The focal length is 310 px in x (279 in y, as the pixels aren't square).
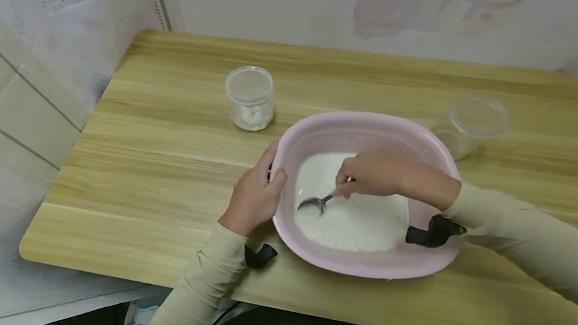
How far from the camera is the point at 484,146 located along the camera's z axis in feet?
2.109

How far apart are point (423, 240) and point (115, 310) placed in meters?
0.996

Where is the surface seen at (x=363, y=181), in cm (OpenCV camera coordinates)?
(10.1, 2.8, 44.1)

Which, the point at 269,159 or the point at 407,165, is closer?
the point at 407,165

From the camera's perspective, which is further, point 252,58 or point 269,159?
point 252,58

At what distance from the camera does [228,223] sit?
42.2 cm

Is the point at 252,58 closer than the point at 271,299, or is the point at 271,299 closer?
the point at 271,299

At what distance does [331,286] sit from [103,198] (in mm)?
421

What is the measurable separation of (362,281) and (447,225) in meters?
0.169

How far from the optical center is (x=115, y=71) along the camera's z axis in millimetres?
652

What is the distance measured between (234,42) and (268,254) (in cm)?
52.4

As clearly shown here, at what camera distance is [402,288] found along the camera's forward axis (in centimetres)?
50.2

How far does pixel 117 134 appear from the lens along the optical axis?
0.582 metres

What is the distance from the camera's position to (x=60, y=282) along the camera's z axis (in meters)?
0.559

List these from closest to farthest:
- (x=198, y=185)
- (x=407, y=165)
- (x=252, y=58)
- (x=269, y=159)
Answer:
(x=407, y=165) < (x=269, y=159) < (x=198, y=185) < (x=252, y=58)

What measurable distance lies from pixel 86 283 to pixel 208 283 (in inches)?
13.94

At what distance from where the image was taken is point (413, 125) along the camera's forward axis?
1.714 feet

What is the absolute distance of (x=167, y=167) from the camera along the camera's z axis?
0.559 metres

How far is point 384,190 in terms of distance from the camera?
0.422 meters

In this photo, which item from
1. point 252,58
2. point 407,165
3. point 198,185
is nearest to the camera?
point 407,165

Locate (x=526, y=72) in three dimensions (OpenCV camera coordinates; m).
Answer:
(0.482, -0.206, 0.677)

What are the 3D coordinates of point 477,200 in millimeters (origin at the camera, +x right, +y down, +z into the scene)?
(209, 46, 372)

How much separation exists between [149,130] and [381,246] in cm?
48.6
